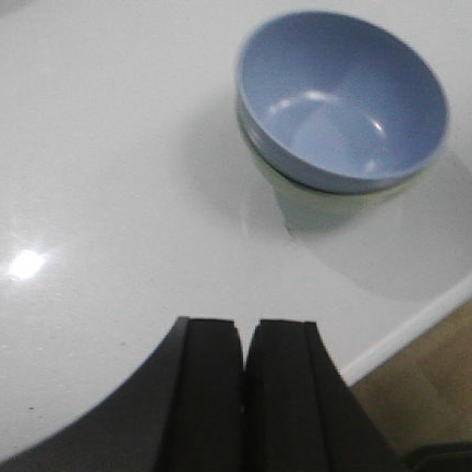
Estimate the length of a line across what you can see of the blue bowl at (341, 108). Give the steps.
Physical size ≈ 12.8 cm
Opposite edges: (238, 103), (446, 103)
Size in the image = 446 − 238 = 208 px
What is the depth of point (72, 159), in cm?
38.2
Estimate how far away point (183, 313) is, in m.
0.33
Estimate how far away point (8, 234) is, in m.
0.36
